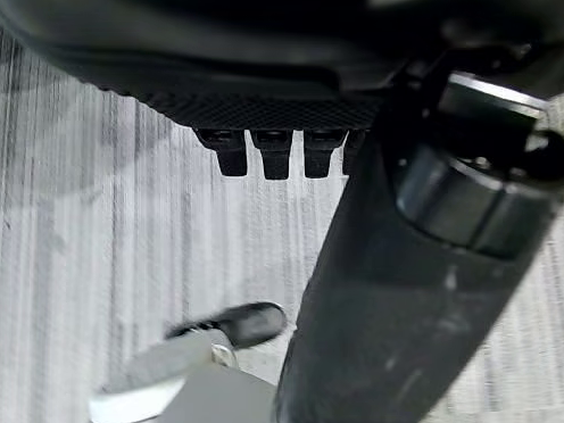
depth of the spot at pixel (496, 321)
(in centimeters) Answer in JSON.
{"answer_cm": 5.8}
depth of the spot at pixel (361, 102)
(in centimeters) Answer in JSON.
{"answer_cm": 6.8}
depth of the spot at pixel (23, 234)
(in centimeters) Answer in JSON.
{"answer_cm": 63.7}
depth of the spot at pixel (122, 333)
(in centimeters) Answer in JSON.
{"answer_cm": 59.8}
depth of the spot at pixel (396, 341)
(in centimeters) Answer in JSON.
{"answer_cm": 6.4}
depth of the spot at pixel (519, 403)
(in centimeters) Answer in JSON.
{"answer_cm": 54.0}
